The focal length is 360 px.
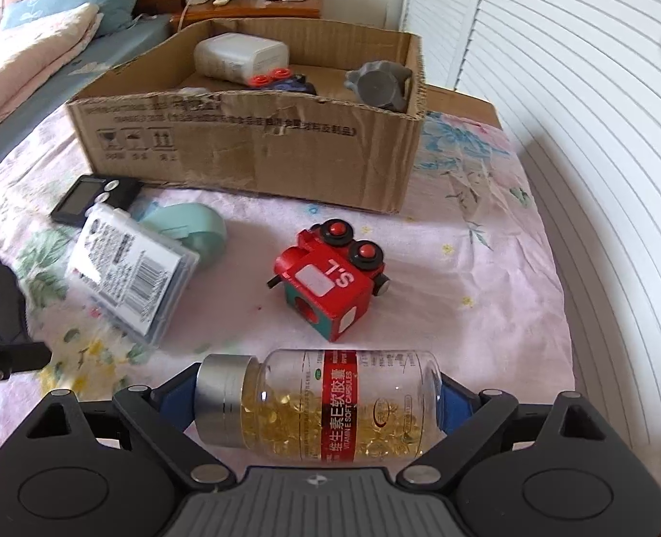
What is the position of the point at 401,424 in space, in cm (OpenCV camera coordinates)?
(2.3, 5.0, 10.7)

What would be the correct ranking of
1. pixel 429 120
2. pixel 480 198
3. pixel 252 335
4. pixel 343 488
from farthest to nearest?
pixel 429 120
pixel 480 198
pixel 252 335
pixel 343 488

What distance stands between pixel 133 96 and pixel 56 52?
91.2 cm

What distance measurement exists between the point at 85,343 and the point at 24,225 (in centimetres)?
14.9

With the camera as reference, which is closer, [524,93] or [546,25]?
[546,25]

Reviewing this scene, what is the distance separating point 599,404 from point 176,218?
1.416 ft

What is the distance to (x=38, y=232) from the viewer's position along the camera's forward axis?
0.213 metres

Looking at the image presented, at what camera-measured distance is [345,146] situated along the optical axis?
201 millimetres

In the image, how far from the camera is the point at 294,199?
246 mm

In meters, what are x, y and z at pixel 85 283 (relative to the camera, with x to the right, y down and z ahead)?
(-0.144, 0.007, 0.176)

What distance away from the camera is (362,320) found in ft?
0.632

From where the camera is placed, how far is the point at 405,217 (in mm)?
245

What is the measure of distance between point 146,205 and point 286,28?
27.7cm

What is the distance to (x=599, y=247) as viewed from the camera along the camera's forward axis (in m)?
0.318

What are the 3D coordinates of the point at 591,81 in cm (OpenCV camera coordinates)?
(31.0, -22.5, 29.6)

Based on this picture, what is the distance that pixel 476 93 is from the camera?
605mm

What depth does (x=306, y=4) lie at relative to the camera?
923 mm

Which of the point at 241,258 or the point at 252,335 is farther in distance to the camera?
the point at 241,258

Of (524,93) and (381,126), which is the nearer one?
(381,126)

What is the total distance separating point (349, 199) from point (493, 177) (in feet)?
0.473

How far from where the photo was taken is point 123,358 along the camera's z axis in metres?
0.165

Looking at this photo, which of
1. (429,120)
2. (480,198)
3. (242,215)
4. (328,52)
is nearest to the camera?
(242,215)

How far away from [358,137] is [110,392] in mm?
194
